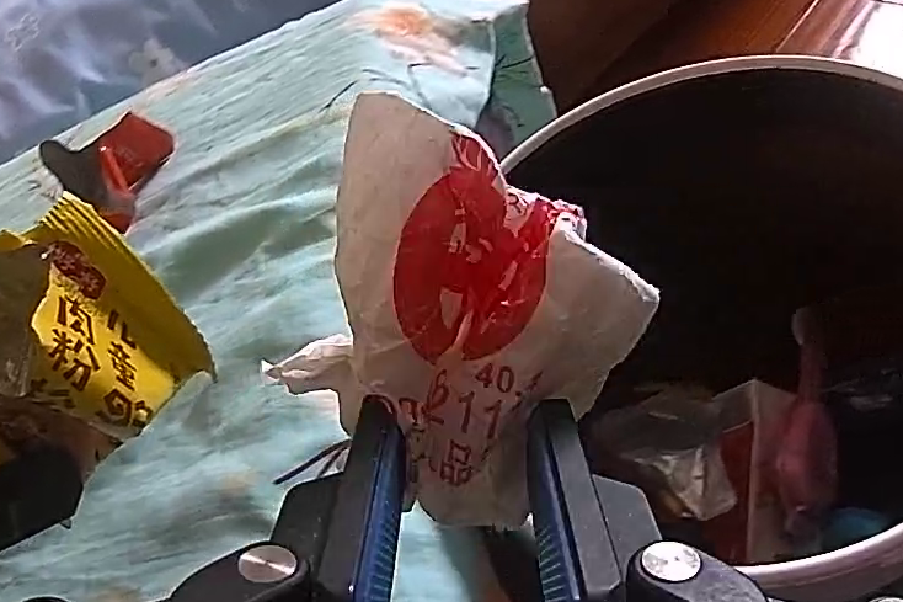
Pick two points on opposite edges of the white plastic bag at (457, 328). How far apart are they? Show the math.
Real size ≈ 4.7 cm
Endpoints: (336, 250), (585, 411)
Size in the image = sqrt((585 - 336)^2 + (411 - 250)^2) = 297 px
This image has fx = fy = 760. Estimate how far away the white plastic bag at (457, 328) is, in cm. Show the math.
Depth = focal length * real size / size in the image = 760 * 4.7 / 297 = 12.0 cm
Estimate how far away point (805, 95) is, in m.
0.27
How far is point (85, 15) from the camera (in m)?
0.60
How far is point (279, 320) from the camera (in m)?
0.23
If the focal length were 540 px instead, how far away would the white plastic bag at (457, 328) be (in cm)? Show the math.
Depth = focal length * real size / size in the image = 540 * 4.7 / 297 = 8.5 cm
